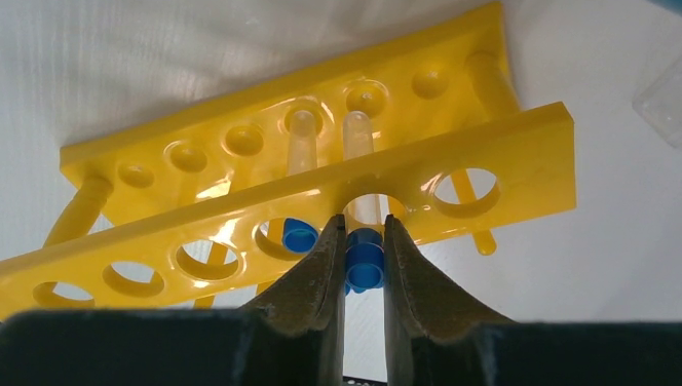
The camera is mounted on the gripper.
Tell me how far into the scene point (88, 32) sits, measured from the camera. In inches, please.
7.9 inches.
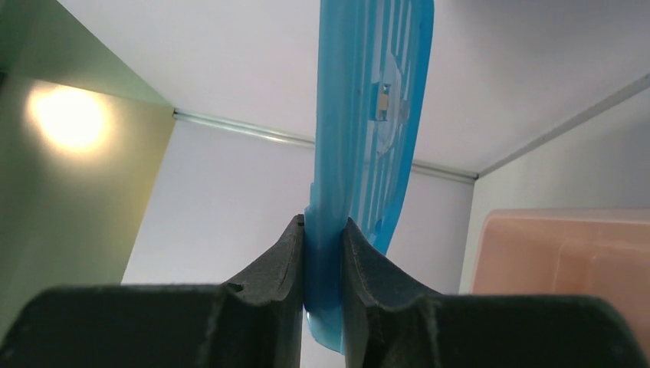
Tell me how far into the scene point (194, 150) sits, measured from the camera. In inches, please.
40.2 inches.
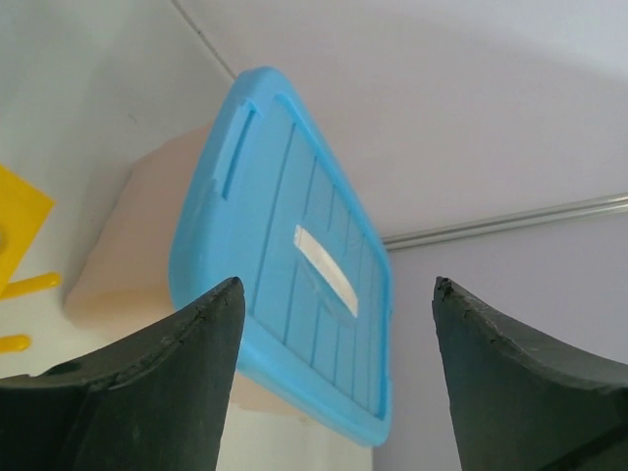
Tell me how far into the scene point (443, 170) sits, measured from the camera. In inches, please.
30.6 inches.
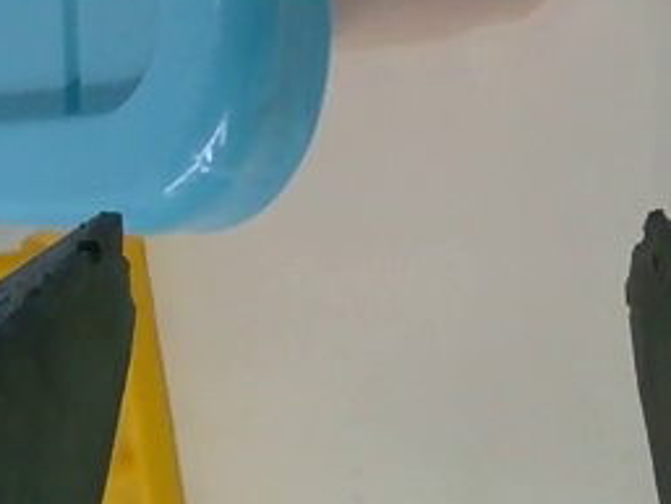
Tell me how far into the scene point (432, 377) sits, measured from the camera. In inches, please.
14.4 inches.
